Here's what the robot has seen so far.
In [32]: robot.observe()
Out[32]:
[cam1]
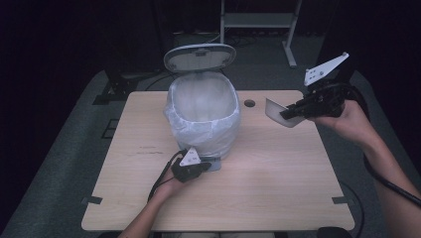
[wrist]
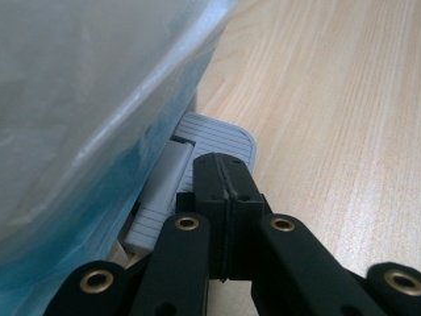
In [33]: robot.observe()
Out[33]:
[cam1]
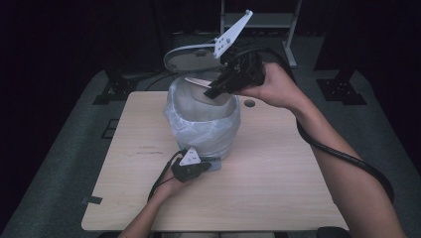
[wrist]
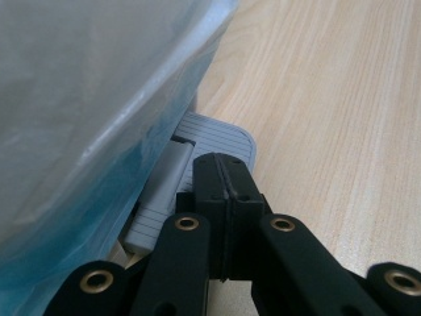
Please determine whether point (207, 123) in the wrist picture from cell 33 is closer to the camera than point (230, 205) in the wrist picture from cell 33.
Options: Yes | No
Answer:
No
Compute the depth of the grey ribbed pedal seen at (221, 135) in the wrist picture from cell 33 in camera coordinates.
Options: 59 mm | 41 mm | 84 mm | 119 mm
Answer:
119 mm
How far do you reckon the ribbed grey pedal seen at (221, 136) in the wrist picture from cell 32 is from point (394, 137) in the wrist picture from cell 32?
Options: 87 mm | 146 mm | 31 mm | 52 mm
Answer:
87 mm
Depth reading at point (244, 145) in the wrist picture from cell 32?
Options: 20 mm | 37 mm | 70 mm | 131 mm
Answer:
131 mm
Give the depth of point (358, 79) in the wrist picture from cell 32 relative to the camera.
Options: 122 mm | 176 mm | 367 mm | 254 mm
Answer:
176 mm
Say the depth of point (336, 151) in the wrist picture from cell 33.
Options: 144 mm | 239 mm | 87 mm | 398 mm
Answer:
144 mm
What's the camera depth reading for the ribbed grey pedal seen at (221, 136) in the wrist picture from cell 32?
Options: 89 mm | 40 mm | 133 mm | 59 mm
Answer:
133 mm
